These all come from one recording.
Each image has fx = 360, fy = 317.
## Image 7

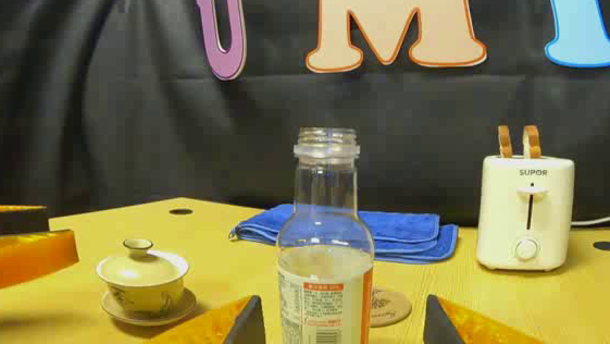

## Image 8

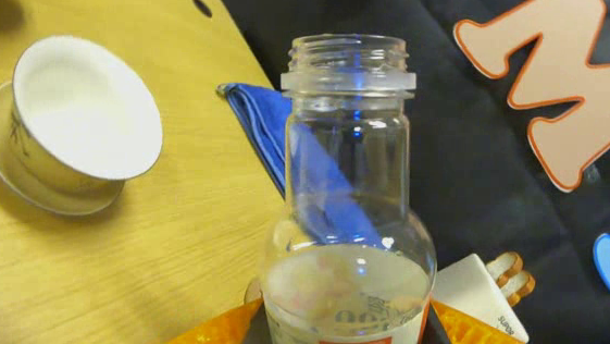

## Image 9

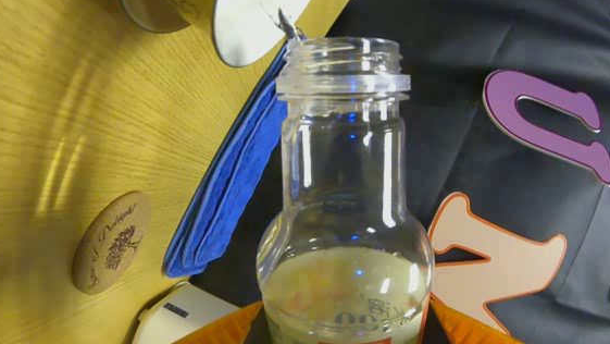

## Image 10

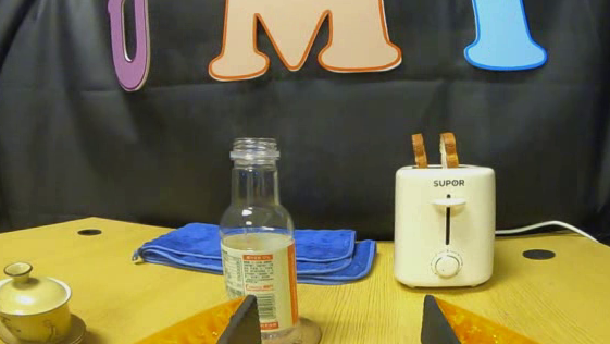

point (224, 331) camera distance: 116 mm
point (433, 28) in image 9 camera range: 640 mm
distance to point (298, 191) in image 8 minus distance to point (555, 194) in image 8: -379 mm
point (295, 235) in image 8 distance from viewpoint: 102 mm
